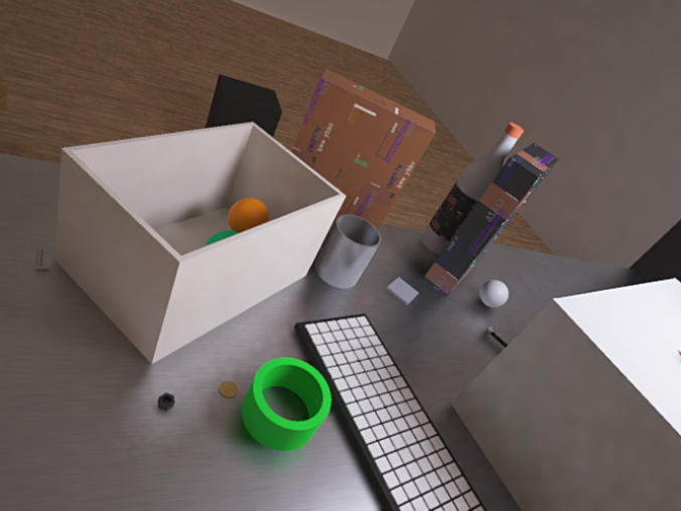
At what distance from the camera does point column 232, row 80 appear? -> about 1982 millimeters
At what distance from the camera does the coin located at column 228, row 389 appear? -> about 572 millimeters
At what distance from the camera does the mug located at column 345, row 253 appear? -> about 758 millimeters
